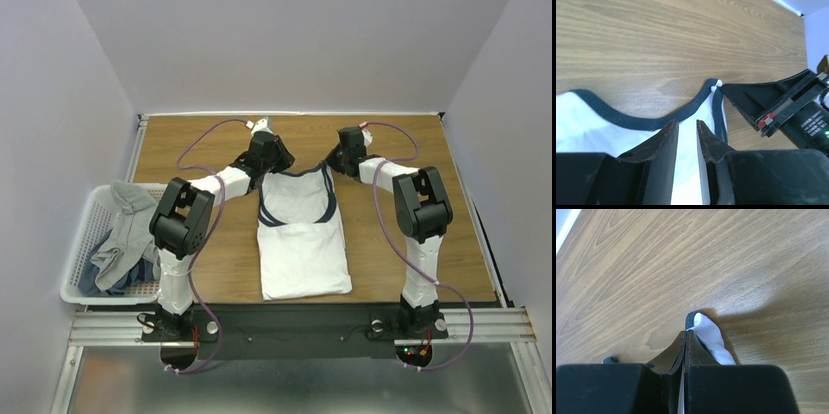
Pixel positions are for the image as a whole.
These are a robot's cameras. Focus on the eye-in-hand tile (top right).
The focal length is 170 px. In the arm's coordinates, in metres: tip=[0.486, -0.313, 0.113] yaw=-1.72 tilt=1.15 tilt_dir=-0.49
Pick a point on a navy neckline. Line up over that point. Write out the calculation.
Navy neckline: pixel (654, 122)
Where the gripper would land: (648, 125)
Gap right in the picture ≈ 0.005 m
Gap up in the picture ≈ 0.005 m
Picture right, in the arm's axes = (cos(yaw), sin(yaw)) = (cos(-1.72), sin(-1.72)) = (-0.149, -0.989)
Picture up, in the arm's axes = (-sin(yaw), cos(yaw)) = (0.989, -0.149)
Move = gap right · picture right + gap up · picture up = 0.005 · (-0.149, -0.989) + 0.005 · (0.989, -0.149) = (0.004, -0.006) m
Target = tip + move = (0.486, -0.313) + (0.004, -0.006) = (0.490, -0.319) m
Distance to move = √(0.004² + (-0.006)²) = 0.007 m
Already lined up (within 0.02 m)? 0.007 < 0.02, so yes
